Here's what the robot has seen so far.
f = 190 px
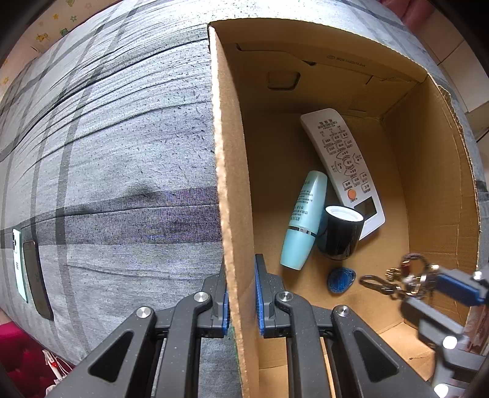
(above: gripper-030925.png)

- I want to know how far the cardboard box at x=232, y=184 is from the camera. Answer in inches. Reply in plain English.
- In camera coordinates, the cardboard box at x=232, y=184 has a depth of 2.8 inches.
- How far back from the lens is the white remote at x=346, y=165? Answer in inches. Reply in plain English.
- From where the picture was taken, the white remote at x=346, y=165 is about 6.1 inches away.
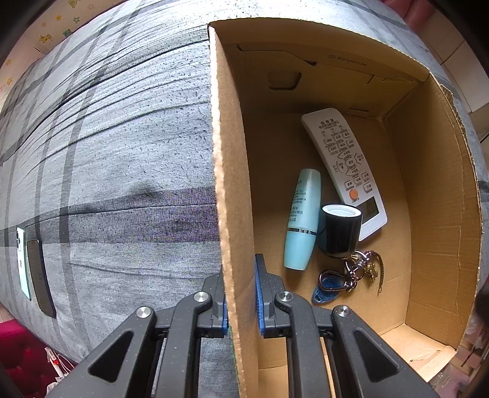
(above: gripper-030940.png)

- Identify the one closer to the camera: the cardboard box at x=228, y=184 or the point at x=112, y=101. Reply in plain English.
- In the depth comparison of the cardboard box at x=228, y=184 and the point at x=112, y=101, the closer one is the cardboard box at x=228, y=184.
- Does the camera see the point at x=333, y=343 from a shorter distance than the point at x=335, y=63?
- Yes
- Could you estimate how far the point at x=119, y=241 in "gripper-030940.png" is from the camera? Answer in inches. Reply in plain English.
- The distance from the camera to the point at x=119, y=241 in "gripper-030940.png" comes out to 7.2 inches.
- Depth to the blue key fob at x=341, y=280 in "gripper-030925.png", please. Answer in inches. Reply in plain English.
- Relative to the camera, the blue key fob at x=341, y=280 in "gripper-030925.png" sits at a depth of 6.3 inches.
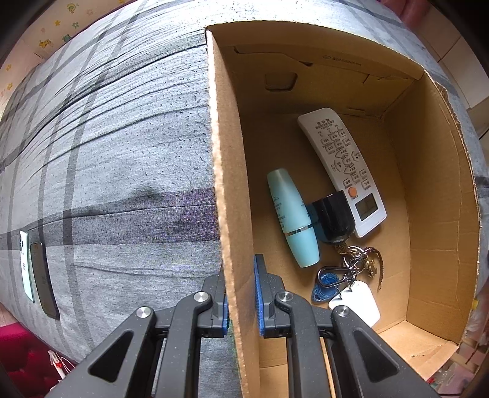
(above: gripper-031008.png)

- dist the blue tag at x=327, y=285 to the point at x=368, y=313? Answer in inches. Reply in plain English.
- The point at x=368, y=313 lies at a distance from the blue tag at x=327, y=285 of about 2.3 inches.
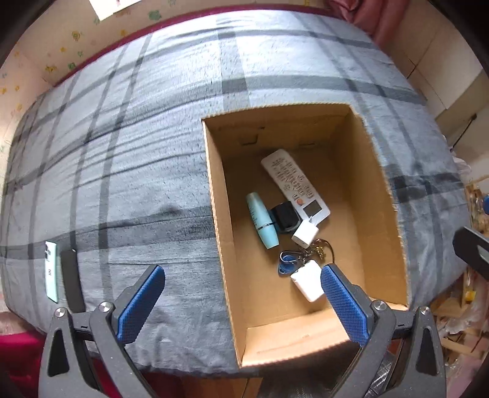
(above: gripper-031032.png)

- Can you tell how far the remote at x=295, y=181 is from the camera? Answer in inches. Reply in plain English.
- The remote at x=295, y=181 is at a depth of 11.1 inches.
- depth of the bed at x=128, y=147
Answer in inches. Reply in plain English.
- The distance from the camera to the bed at x=128, y=147 is 13.8 inches.
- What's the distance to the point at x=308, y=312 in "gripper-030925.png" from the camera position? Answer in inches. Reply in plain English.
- The distance between the lens and the point at x=308, y=312 in "gripper-030925.png" is 2.7 inches.
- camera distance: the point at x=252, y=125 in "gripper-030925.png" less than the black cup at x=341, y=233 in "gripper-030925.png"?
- No
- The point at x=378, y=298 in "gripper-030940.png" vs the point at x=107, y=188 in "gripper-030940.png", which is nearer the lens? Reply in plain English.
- Between the point at x=378, y=298 in "gripper-030940.png" and the point at x=107, y=188 in "gripper-030940.png", the lens is nearest to the point at x=378, y=298 in "gripper-030940.png".
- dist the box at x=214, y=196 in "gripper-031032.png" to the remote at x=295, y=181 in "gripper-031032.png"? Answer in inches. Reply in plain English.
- Between the box at x=214, y=196 in "gripper-031032.png" and the remote at x=295, y=181 in "gripper-031032.png", the distance is 5.8 inches.
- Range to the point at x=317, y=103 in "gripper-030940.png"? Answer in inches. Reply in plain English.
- Along the camera's viewing axis, the point at x=317, y=103 in "gripper-030940.png" is 6.4 inches out.
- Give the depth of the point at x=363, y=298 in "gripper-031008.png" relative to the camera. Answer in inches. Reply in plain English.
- The point at x=363, y=298 in "gripper-031008.png" appears at a camera distance of 5.5 inches.
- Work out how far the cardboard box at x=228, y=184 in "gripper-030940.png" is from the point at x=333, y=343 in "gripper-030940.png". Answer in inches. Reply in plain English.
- The segment joining the cardboard box at x=228, y=184 in "gripper-030940.png" and the point at x=333, y=343 in "gripper-030940.png" has a length of 3.1 inches.
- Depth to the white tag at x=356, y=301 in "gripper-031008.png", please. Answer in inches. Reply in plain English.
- The white tag at x=356, y=301 in "gripper-031008.png" has a depth from the camera of 5.5 inches.
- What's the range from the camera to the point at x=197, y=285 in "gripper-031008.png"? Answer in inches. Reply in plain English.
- As far as I can tell, the point at x=197, y=285 in "gripper-031008.png" is 6.9 inches from the camera.
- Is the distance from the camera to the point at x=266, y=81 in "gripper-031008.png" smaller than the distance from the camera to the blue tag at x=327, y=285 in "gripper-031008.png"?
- Yes
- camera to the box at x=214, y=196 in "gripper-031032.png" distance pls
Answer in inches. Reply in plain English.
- The depth of the box at x=214, y=196 in "gripper-031032.png" is 7.5 inches.
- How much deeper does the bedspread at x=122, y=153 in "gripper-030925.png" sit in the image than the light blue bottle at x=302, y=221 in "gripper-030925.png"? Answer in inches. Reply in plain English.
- The additional distance from the camera to the bedspread at x=122, y=153 in "gripper-030925.png", beyond the light blue bottle at x=302, y=221 in "gripper-030925.png", is 1.6 inches.
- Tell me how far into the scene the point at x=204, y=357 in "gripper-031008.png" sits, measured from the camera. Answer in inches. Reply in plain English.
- Measured from the camera, the point at x=204, y=357 in "gripper-031008.png" is 6.3 inches away.
